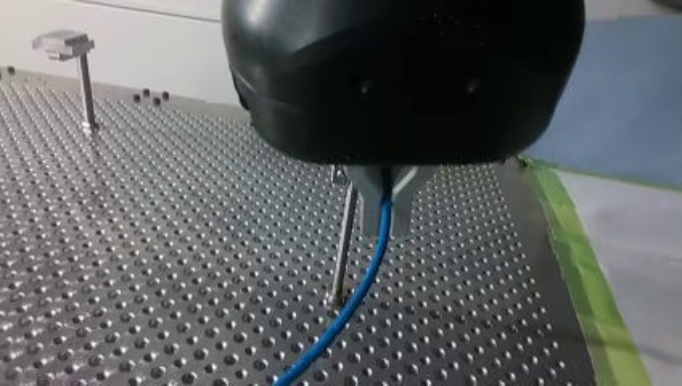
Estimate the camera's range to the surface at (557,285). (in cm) Maybe 44.4 cm.
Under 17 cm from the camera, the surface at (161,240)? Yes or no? No
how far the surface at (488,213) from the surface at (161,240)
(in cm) The distance is about 34.4 cm.
